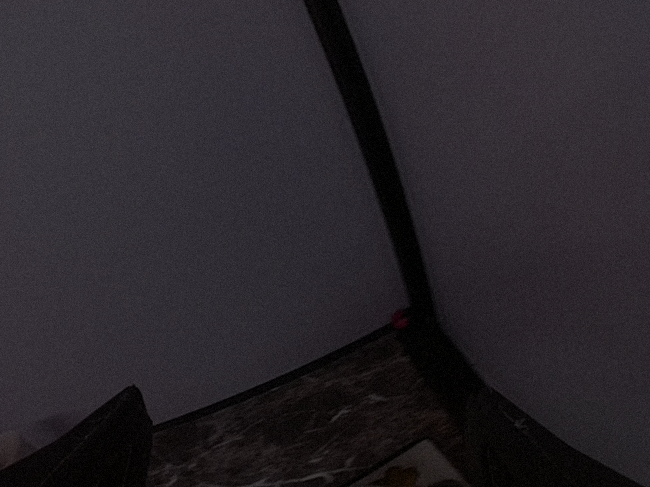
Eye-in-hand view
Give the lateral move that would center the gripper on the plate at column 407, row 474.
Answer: 100mm right.
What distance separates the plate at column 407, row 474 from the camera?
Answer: ~316mm.
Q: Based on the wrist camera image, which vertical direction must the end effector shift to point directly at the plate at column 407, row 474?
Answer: Down.
